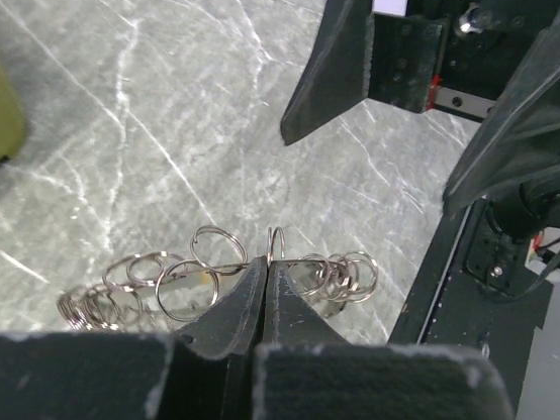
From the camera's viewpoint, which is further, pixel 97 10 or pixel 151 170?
pixel 97 10

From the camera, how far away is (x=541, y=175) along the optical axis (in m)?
0.18

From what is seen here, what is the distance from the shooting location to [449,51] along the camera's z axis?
0.21 meters

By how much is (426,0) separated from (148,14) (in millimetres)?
502

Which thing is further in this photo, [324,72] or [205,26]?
[205,26]

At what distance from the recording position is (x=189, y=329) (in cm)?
8.3

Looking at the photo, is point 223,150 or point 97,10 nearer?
point 223,150

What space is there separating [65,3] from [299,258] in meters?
0.50

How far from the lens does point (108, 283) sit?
0.41 metres

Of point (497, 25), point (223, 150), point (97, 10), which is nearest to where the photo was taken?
point (497, 25)

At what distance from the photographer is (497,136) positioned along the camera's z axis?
0.15m

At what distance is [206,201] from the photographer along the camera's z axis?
465 millimetres

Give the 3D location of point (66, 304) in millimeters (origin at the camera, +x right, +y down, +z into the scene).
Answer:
(-211, 94, 389)

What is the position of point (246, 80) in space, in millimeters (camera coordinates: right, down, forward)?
(-47, -182, 561)

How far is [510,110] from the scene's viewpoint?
0.483 feet

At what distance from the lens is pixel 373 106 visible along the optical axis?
1.893 feet

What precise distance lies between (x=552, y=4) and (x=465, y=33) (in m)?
0.04

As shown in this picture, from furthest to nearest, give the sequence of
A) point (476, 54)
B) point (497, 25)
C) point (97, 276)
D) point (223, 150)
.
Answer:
point (223, 150) > point (97, 276) > point (476, 54) > point (497, 25)

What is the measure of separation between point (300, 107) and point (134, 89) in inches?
15.50

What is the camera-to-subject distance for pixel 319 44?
0.20 metres

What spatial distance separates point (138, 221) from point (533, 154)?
0.38 meters

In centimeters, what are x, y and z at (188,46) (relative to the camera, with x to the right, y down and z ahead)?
(-13.1, -23.4, 57.4)

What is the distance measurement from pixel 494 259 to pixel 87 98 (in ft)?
1.80
